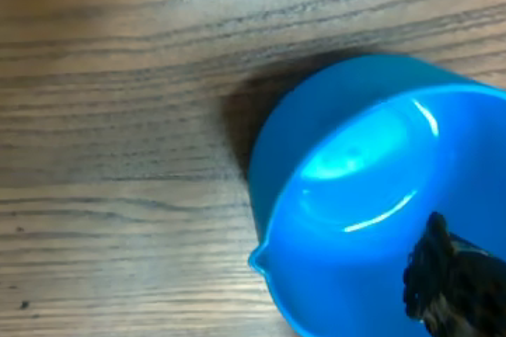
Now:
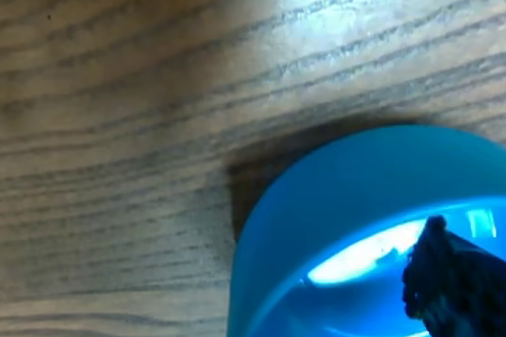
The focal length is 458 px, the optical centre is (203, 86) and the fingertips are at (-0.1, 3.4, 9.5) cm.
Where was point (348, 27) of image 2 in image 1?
out of view
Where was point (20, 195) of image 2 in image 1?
[74, 90]
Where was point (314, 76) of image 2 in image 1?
[328, 14]
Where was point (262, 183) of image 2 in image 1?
[277, 94]
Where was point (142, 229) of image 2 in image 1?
[174, 127]
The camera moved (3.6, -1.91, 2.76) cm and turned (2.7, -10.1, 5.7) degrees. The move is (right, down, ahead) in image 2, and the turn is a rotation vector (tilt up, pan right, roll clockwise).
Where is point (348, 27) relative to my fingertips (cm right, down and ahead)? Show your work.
Same point in image 1: out of view, so can't triangulate
Estimated depth ~ 10.8 cm
Right of the camera = (x - centre x) * depth / focal length = (348 - 203) * 10.8 / 458 = 3.4 cm
Down from the camera = (y - centre y) * depth / focal length = (27 - 86) * 10.8 / 458 = -1.4 cm
Offset = (right, down, depth) - fingertips = (3.4, -1.4, 10.8) - (-0.1, 3.4, 9.5) = (3.5, -4.8, 1.3) cm
Between the fingers? no
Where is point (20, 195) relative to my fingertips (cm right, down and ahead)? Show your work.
Same point in image 1: (74, 90)
Lens distortion: small
Corrected for the turn = (74, 90) rotated by (-2.7, 10.1, -5.7) degrees = (160, 120)
Parallax in x = 160 - 20 = 140 px
Pixels from centre = 160 - 203 = -43 px
Depth = (focal length * move right - pixels from centre * move ahead) / parallax = (458 * 3.6 - (-43) * 2.76) / 140 = (1648.8 - (-118.68)) / 140 = 1767.48 / 140 = 12.6 cm
Right of the camera = (x - centre x) * depth / focal length = (20 - 203) * 12.6 / 458 = -5.0 cm
Down from the camera = (y - centre y) * depth / focal length = (195 - 86) * 12.6 / 458 = 3.0 cm
Offset = (right, down, depth) - fingertips = (-5.0, 3.0, 12.6) - (-0.1, 3.4, 9.5) = (-4.9, -0.4, 3.1) cm
Between the fingers? no
